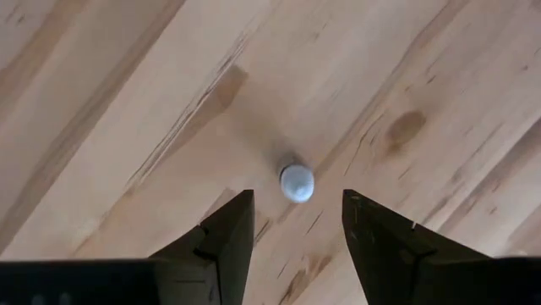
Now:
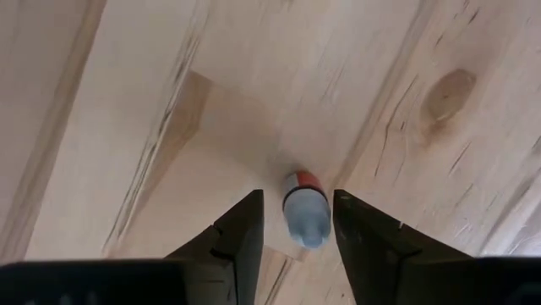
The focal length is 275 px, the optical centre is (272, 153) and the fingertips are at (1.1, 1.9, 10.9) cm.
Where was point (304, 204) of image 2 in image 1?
[296, 174]
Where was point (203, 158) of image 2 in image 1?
[225, 131]
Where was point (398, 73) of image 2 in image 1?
[377, 103]
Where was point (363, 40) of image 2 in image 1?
[358, 74]
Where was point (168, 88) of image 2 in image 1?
[213, 74]
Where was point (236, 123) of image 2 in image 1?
[256, 111]
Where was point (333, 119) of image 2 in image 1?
[326, 123]
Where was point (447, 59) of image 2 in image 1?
[410, 102]
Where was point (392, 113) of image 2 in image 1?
[367, 130]
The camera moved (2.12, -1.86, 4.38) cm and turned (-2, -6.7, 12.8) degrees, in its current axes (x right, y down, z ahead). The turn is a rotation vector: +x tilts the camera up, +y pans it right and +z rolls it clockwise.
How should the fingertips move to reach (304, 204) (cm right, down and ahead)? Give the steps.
Same point in image 1: (296, 174)
Lens distortion: small
With the camera's turn undone = (296, 174) rotated by (2, 6.7, -12.8) degrees = (332, 155)
Shift in y = 155 - 204 = -49 px
Pixels from centre = 155 - 153 = 2 px
Depth = (focal length · move down - pixels from centre · move ahead) / shift = (275 · (-1.86) - 2 · 4.38) / (-49) = (-511.5 - 8.76) / (-49) = -520.26 / (-49) = 10.6 cm
Right of the camera = (x - centre x) · depth / focal length = (304 - 272) · 10.6 / 275 = 1.2 cm
Down from the camera = (y - centre y) · depth / focal length = (204 - 153) · 10.6 / 275 = 2.0 cm
Offset = (right, down, depth) - fingertips = (1.2, 2.0, 10.6) - (1.1, 1.9, 10.9) = (0.1, 0.1, -0.3) cm
Between the fingers? yes
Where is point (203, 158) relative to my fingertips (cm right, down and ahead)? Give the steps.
Same point in image 1: (225, 131)
Lens distortion: small
With the camera's turn undone = (225, 131) rotated by (2, 6.7, -12.8) degrees = (253, 129)
Shift in x = 253 - 203 = 50 px
Pixels from centre = 253 - 272 = -19 px
Depth = (focal length · move right - pixels from centre · move ahead) / shift = (275 · 2.12 - (-19) · 4.38) / 50 = (583 - (-83.22)) / 50 = 666.22 / 50 = 13.3 cm
Right of the camera = (x - centre x) · depth / focal length = (203 - 272) · 13.3 / 275 = -3.3 cm
Down from the camera = (y - centre y) · depth / focal length = (158 - 153) · 13.3 / 275 = 0.2 cm
Offset = (right, down, depth) - fingertips = (-3.3, 0.2, 13.3) - (1.1, 1.9, 10.9) = (-4.4, -1.7, 2.4) cm
Between the fingers? no
